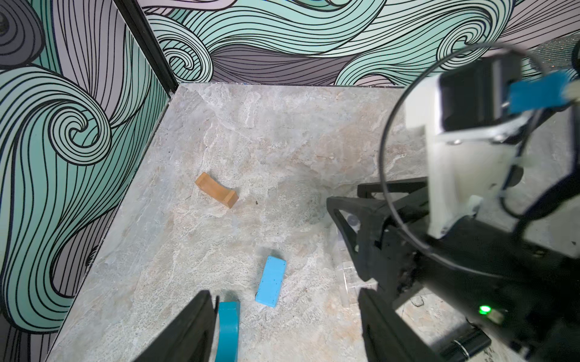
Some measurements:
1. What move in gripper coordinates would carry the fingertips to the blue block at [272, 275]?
1.8cm left, 14.2cm down, 13.3cm forward
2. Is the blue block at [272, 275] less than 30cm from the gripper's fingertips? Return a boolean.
true
